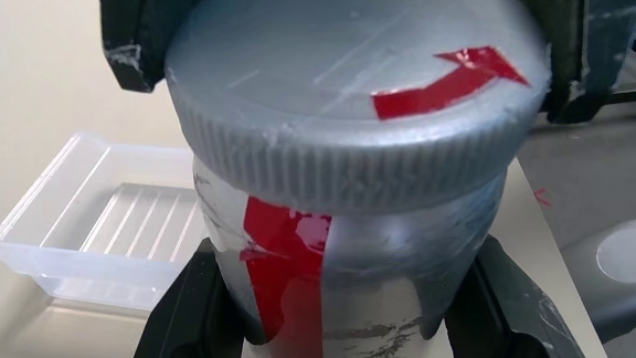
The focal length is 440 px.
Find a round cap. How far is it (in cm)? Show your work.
Pixel: (342, 83)
Edges: (168, 82), (547, 82)
Span in pixels = 547 - 168 = 379 px
Actual span ≈ 5.2 cm
Distance = focal length * actual span / span in pixels = 440 * 5.2 / 379 = 6.0 cm
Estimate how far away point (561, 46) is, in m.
0.066
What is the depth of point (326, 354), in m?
0.086
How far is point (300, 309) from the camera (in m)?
0.076
